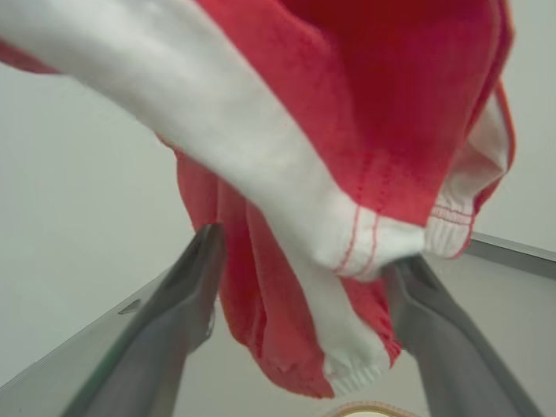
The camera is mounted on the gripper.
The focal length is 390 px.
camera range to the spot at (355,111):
0.085 m
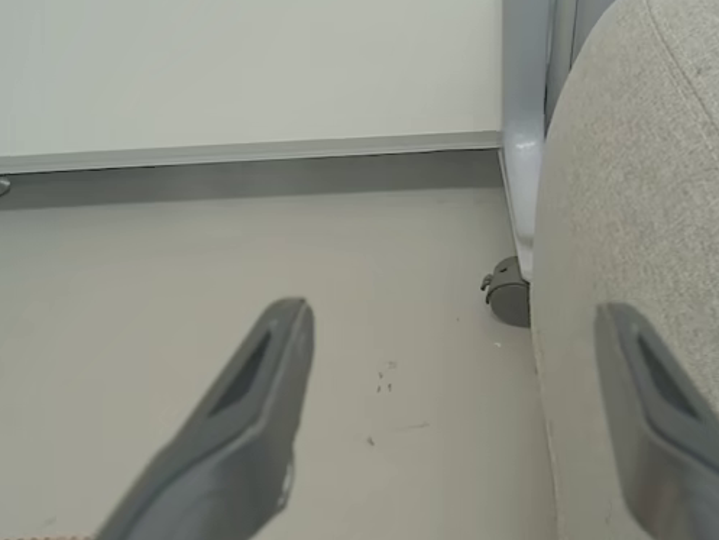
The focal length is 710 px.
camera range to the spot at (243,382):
0.095 m
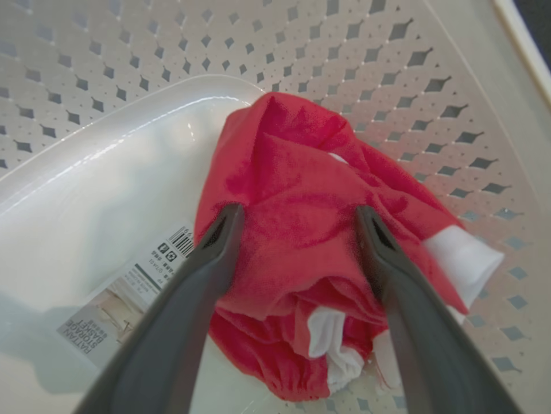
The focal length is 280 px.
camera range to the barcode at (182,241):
0.172 m
